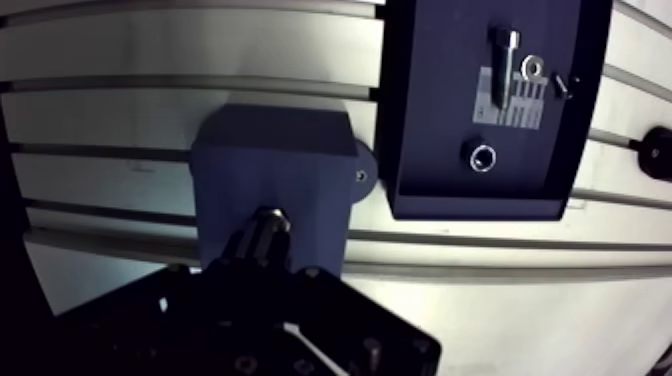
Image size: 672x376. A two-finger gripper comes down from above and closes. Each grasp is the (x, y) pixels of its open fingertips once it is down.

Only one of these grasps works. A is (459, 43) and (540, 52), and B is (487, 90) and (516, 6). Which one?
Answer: A

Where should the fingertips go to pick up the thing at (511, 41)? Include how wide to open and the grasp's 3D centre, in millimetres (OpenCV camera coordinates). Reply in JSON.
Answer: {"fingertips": [[460, 71], [540, 63]], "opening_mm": 55, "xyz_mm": [101, -78, 202]}

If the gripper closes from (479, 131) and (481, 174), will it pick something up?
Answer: Yes

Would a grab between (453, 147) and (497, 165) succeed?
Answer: Yes

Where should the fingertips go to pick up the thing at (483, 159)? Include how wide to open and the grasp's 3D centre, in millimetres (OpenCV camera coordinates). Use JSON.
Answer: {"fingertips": [[448, 151], [505, 155]], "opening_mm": 41, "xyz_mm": [92, -28, 229]}

